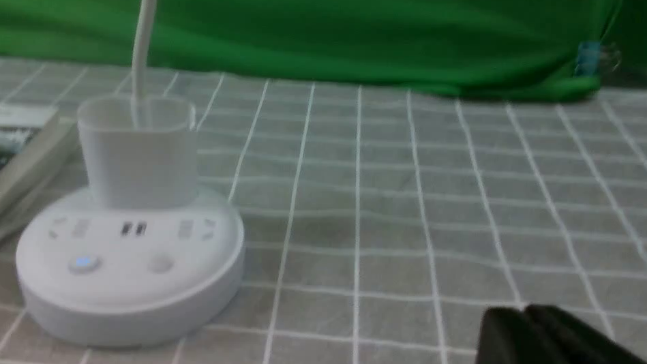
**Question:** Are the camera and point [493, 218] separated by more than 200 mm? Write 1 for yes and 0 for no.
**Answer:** 1

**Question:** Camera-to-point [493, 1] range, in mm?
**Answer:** 624 mm

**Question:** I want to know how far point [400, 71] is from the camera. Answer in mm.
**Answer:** 659 mm

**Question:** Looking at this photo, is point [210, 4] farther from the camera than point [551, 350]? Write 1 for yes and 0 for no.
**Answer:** 1

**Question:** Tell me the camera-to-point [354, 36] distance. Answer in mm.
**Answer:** 651 mm

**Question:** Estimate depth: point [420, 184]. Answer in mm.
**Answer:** 499 mm

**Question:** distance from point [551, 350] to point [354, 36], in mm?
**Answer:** 584 mm

